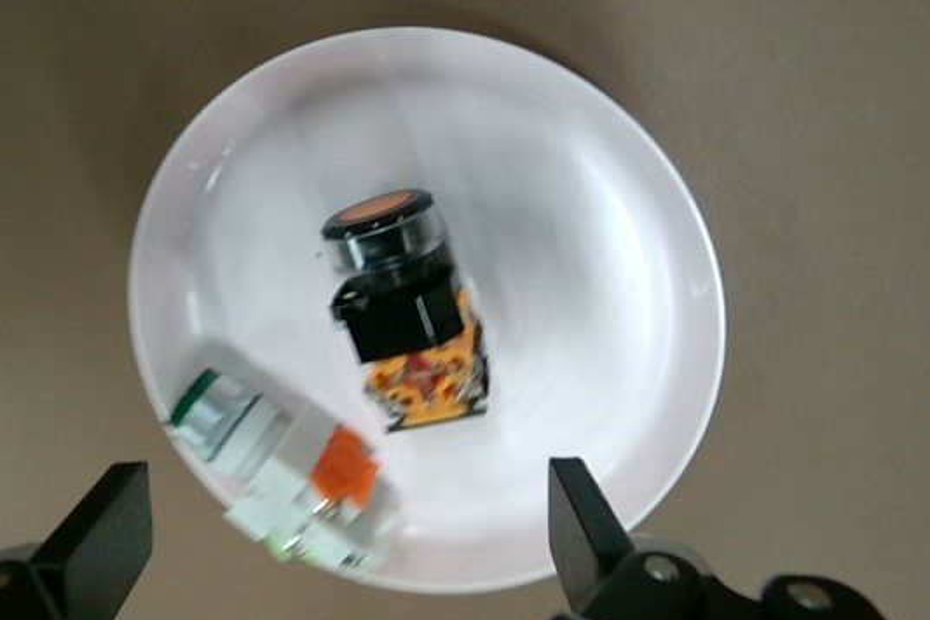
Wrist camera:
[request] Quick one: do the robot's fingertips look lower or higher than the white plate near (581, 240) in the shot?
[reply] In the shot, the robot's fingertips appear lower than the white plate near (581, 240).
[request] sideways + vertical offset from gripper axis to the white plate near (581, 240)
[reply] Shift 68 millimeters to the right and 50 millimeters up.
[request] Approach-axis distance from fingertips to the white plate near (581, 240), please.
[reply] About 46 millimeters along the axis.
